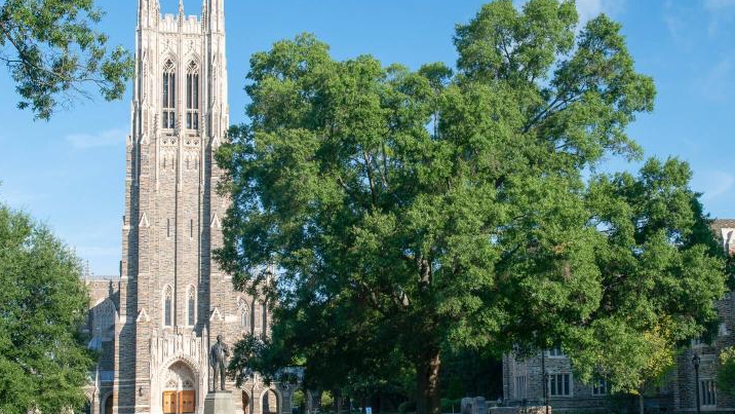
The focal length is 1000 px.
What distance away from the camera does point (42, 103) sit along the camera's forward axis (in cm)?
1874

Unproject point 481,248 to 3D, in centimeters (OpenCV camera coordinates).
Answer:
(345, 124, 3004)

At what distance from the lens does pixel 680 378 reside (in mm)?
53465

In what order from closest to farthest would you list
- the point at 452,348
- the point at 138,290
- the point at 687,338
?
the point at 452,348, the point at 687,338, the point at 138,290

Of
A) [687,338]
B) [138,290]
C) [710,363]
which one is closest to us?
[687,338]

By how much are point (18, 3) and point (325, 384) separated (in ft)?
80.2

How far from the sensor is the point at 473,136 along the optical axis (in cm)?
3205

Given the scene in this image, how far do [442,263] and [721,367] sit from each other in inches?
939

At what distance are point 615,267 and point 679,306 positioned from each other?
284cm

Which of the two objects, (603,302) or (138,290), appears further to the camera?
(138,290)

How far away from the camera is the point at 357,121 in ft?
107

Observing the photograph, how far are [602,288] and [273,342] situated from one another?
490 inches

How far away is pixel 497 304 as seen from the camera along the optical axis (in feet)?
104

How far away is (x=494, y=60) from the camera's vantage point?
36.3 m

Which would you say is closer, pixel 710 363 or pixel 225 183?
pixel 225 183

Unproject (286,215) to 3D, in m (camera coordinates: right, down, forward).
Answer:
(-2.65, 0.27, 32.86)

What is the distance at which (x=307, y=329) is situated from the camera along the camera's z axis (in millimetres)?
37455

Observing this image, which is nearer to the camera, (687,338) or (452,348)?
(452,348)

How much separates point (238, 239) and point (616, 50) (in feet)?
52.0

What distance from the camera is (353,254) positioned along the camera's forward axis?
103ft

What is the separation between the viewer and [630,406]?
56399 millimetres

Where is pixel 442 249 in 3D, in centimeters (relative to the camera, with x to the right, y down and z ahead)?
(231, 128, 3050)

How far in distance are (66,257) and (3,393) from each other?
673cm
